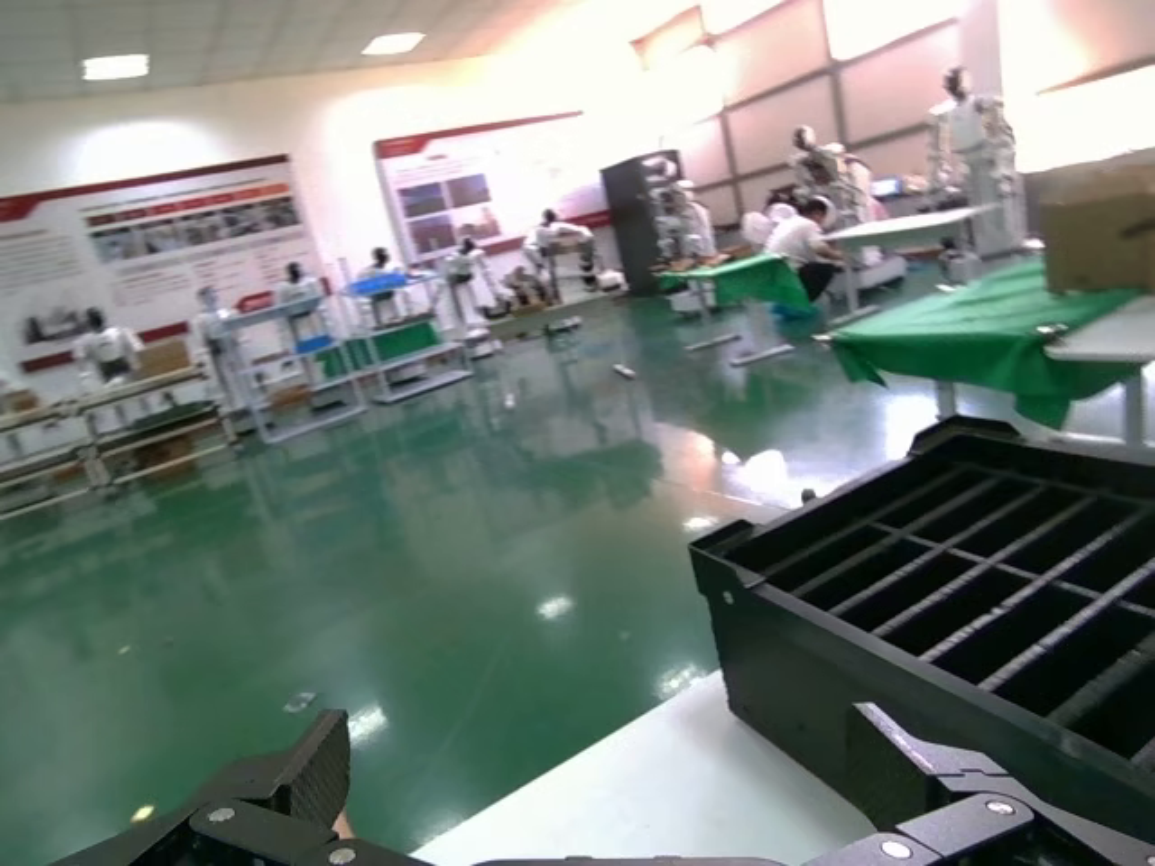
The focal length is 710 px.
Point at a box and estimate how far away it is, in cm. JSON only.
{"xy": [1101, 217], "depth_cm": 162.9}
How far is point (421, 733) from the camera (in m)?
2.036
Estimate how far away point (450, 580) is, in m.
2.894
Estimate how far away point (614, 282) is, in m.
4.678
